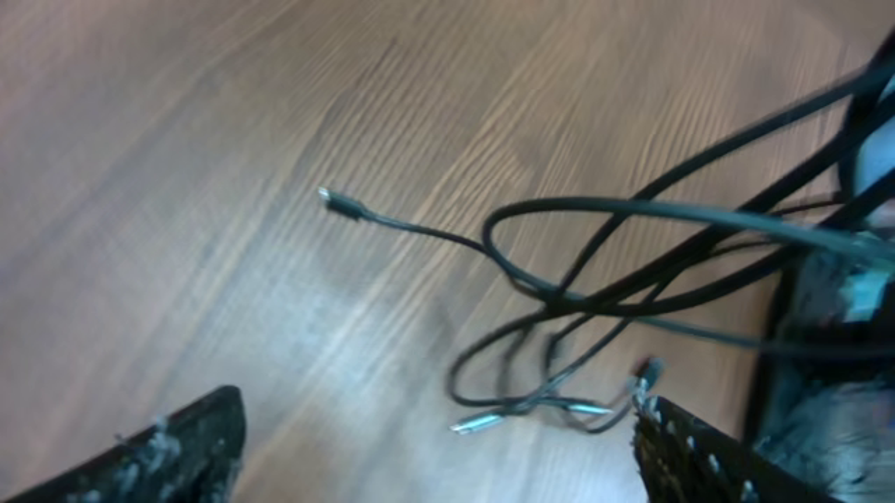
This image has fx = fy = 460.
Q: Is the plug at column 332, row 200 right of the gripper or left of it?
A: Left.
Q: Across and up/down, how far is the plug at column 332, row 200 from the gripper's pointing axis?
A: 9.8 cm to the left, 5.7 cm down.
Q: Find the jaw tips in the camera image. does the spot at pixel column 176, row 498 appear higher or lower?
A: Lower.
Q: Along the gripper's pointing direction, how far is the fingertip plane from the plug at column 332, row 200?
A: 29.1 cm.
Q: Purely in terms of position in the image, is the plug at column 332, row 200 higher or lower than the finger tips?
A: Higher.
